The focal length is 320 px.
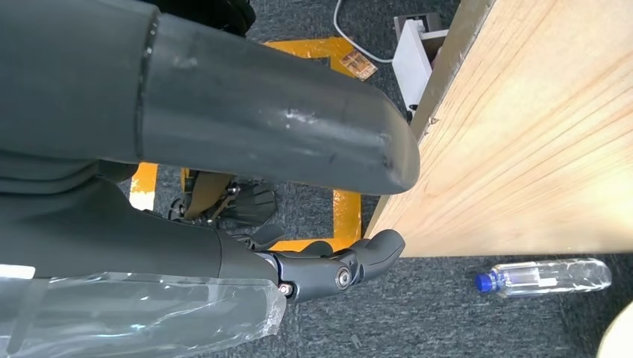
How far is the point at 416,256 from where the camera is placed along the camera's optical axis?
0.61m

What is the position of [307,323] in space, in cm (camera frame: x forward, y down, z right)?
(59.4, 26.0, -1.4)

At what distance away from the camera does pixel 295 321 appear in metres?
0.60

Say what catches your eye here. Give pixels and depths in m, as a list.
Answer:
- plastic bottle (545, 276): 0.553 m

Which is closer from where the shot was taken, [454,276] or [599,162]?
[599,162]

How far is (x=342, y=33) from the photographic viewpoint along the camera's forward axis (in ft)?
2.57

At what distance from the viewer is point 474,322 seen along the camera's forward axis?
572 millimetres

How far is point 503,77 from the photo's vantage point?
91 millimetres

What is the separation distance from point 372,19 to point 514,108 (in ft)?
2.58

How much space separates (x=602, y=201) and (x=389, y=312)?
432mm

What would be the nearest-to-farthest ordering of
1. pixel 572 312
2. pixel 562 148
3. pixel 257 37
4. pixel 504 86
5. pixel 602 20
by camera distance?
pixel 602 20
pixel 504 86
pixel 562 148
pixel 572 312
pixel 257 37

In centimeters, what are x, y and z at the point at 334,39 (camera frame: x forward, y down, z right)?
(78.1, -35.0, 4.7)

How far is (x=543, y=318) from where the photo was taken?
567mm

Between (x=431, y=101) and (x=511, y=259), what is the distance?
614 mm

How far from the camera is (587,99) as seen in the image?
10.2cm

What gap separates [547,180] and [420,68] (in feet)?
1.57

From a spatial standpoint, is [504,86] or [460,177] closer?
[504,86]

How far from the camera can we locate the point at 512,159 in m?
0.15
